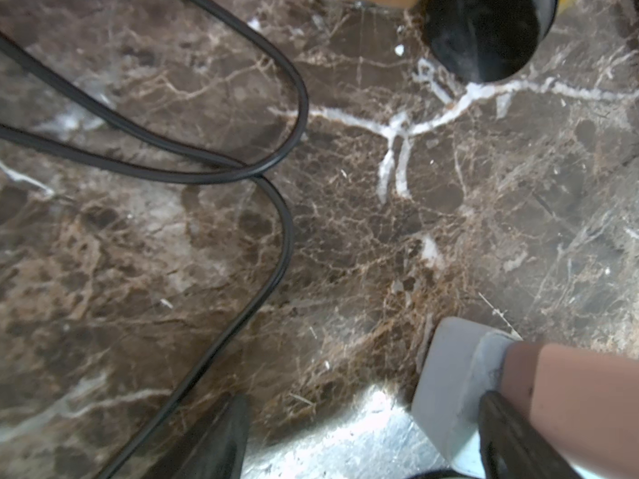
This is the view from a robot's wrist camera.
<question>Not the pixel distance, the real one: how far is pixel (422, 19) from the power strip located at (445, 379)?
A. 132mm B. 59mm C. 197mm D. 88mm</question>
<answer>A</answer>
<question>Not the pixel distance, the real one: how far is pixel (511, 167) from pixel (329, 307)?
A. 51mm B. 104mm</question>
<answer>B</answer>
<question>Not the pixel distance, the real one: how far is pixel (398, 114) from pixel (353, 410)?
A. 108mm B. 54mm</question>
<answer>A</answer>
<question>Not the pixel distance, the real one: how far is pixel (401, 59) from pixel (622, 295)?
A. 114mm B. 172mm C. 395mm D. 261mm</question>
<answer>B</answer>
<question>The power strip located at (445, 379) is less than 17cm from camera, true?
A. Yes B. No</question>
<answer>A</answer>
